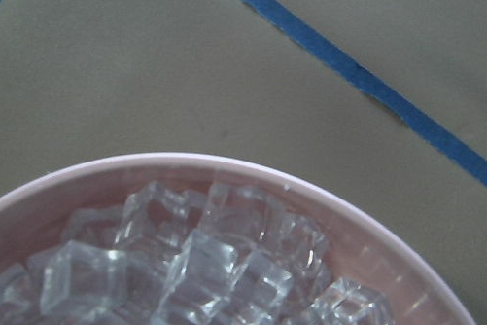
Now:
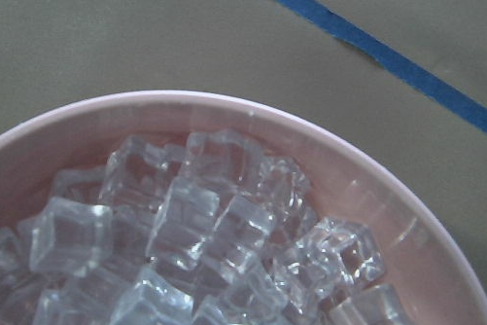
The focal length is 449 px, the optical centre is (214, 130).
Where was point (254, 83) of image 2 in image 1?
[275, 129]
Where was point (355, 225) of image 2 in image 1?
[372, 292]
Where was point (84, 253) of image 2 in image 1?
[96, 299]
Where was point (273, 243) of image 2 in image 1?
[286, 300]
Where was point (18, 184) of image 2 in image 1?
[35, 223]
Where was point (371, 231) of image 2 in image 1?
[388, 299]
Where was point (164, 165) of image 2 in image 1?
[183, 212]
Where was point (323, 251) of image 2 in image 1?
[337, 316]
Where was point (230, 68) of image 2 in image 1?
[253, 112]
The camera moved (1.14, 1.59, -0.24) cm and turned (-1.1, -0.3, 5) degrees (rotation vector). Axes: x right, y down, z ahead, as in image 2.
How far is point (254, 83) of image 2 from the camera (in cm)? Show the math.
Match in image 1: (275, 129)
Lens distortion: small
Corrected for the turn = (275, 129) rotated by (1.1, 0.3, -5) degrees = (277, 115)
Disparity in y = 115 − 83 = 32 px
Pixels from centre = 115 − 130 = -15 px
Depth = (focal length × move down − pixels from centre × move ahead) / disparity = (449 × 1.59 − (-15) × (-0.24)) / 32 = (713.91 − 3.6) / 32 = 710.31 / 32 = 22.2 cm
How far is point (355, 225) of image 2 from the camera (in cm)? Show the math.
Match in image 1: (372, 292)
Lens distortion: small
Corrected for the turn = (372, 292) rotated by (1.1, 0.3, -5) degrees = (387, 268)
Disparity in y = 268 − 225 = 43 px
Pixels from centre = 268 − 130 = 138 px
Depth = (focal length × move down − pixels from centre × move ahead) / disparity = (449 × 1.59 − 138 × (-0.24)) / 43 = (713.91 − (-33.12)) / 43 = 747.03 / 43 = 17.4 cm
